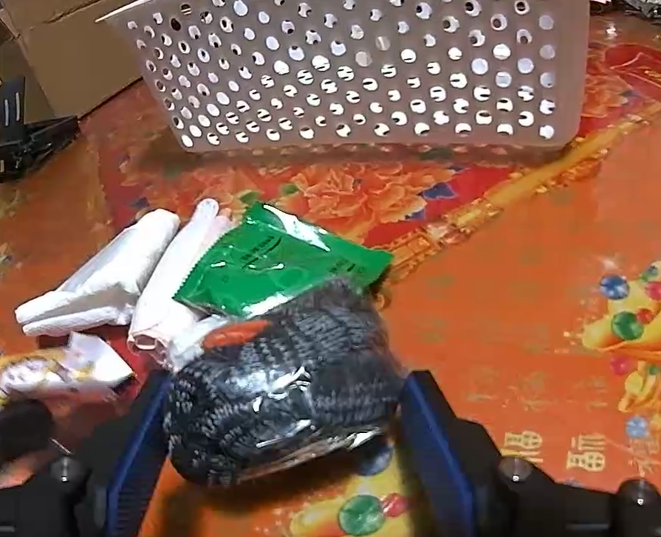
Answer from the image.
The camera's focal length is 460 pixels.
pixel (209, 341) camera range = 113mm
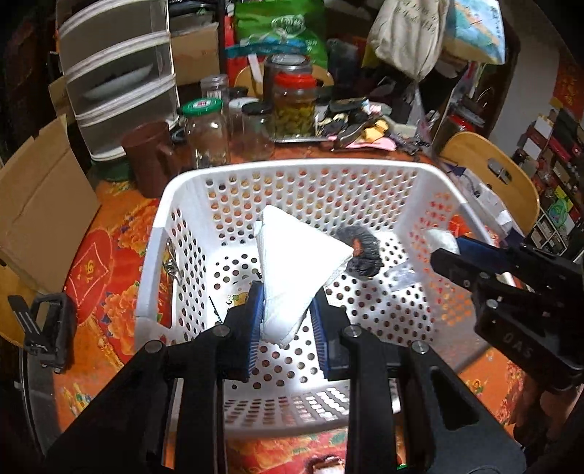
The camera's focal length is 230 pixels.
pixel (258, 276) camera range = 250mm
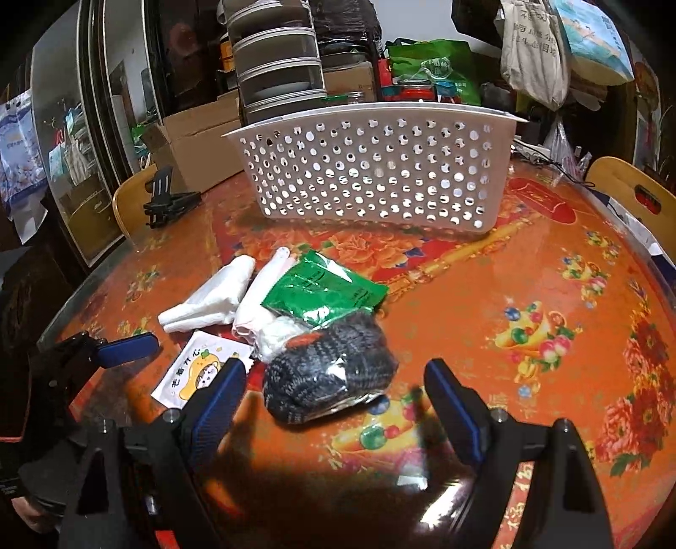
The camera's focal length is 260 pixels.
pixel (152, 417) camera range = 133mm
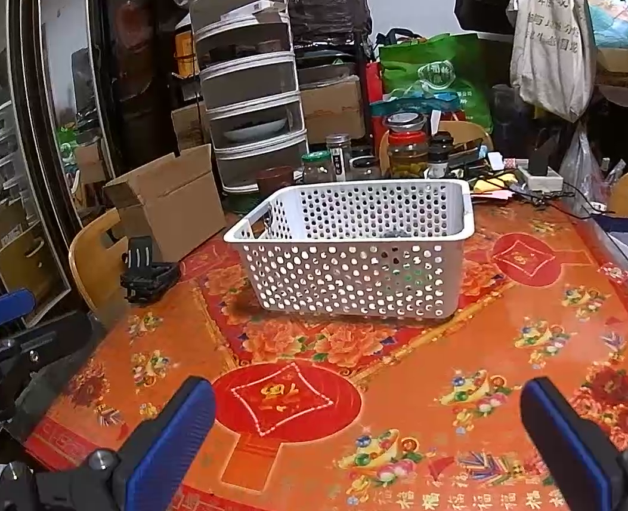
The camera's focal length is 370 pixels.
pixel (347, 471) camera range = 279mm
